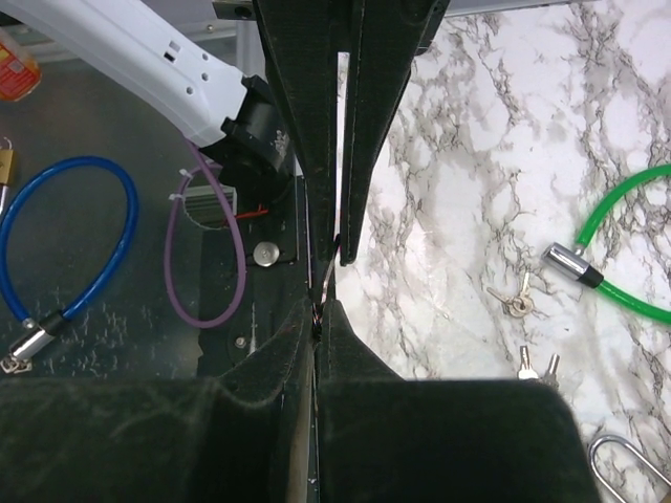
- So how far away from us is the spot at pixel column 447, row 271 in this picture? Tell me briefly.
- I'd say 17.5 in.
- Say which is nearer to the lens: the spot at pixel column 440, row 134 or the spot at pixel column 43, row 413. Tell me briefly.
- Should be the spot at pixel column 43, row 413.
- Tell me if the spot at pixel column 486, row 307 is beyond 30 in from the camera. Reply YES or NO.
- NO
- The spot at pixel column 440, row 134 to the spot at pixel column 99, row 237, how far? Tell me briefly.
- About 17.2 in apart.
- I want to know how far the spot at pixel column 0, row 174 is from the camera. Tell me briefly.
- That's 21.0 in.
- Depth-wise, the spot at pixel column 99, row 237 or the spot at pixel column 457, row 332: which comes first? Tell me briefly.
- I'd say the spot at pixel column 457, row 332.
